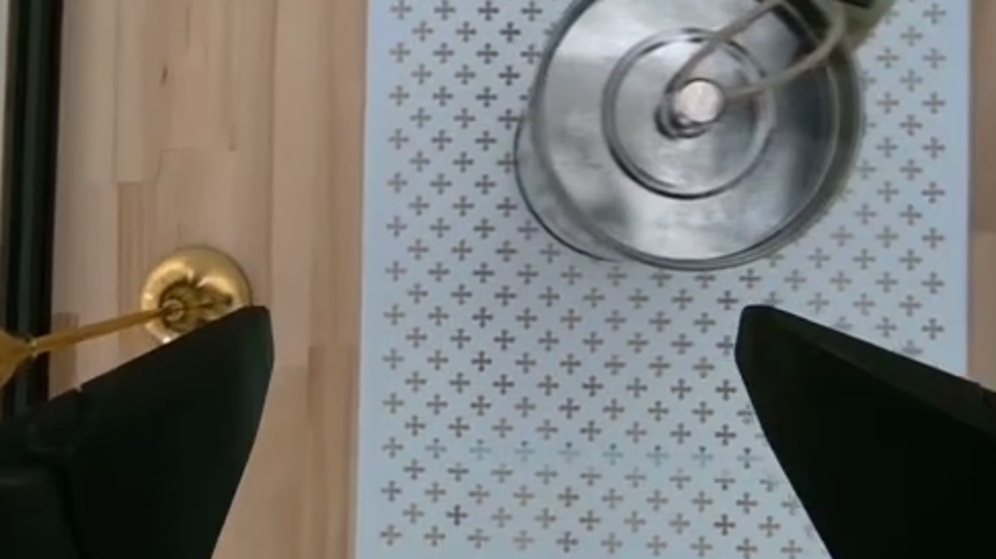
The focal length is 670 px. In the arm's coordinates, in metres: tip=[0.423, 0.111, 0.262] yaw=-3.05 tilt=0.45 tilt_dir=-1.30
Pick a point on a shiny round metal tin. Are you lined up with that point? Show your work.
Shiny round metal tin: at (654, 190)
Where the gripper would land: (512, 313)
Gap right in the picture ~ 0.033 m
Gap up in the picture ~ 0.032 m
Picture right, in the arm's axes = (cos(yaw), sin(yaw)) = (cos(-3.05), sin(-3.05)) = (-0.996, -0.091)
Picture up, in the arm's axes = (-sin(yaw), cos(yaw)) = (0.091, -0.996)
Move = gap right * picture right + gap up * picture up = 0.033 * (-0.996, -0.091) + 0.032 * (0.091, -0.996) = (-0.030, -0.035) m
New position = tip + move = (0.423, 0.111) + (-0.030, -0.035) = (0.393, 0.076) m
Length of the move = sqrt((-0.030)**2 + (-0.035)**2) = 0.046 m
Lined up (within 0.02 m)? 0.046 >= 0.02, so no
